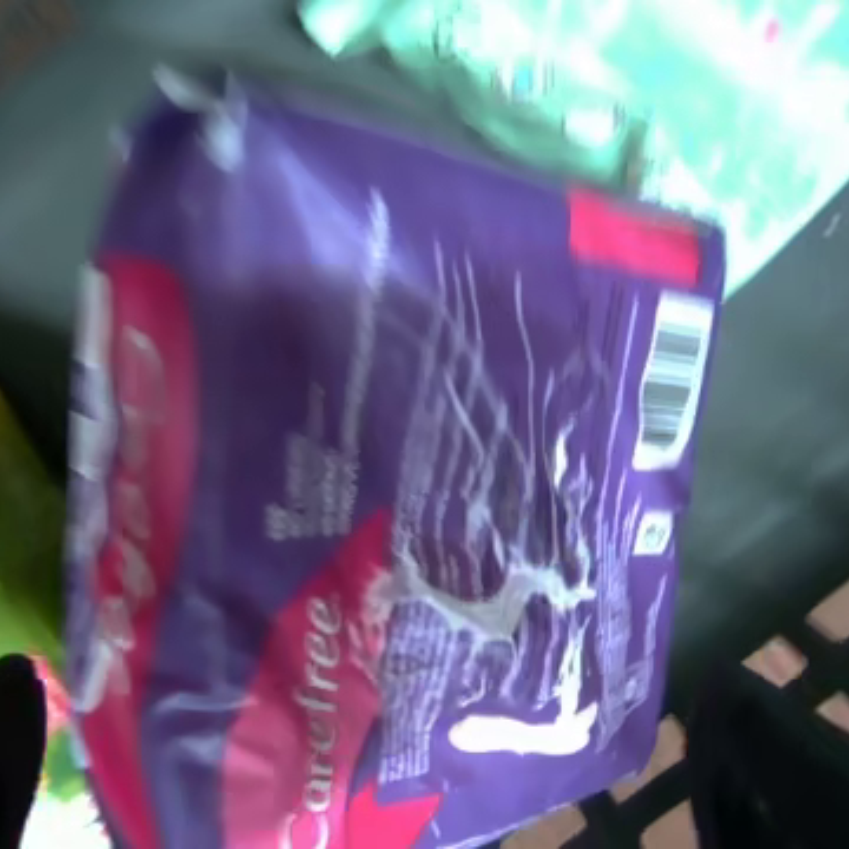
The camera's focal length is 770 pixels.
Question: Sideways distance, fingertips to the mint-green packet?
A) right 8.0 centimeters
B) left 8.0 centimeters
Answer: A

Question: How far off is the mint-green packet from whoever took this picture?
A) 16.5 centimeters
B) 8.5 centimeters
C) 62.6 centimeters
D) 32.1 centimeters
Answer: A

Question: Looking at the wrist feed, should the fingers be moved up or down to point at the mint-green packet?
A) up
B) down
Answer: A

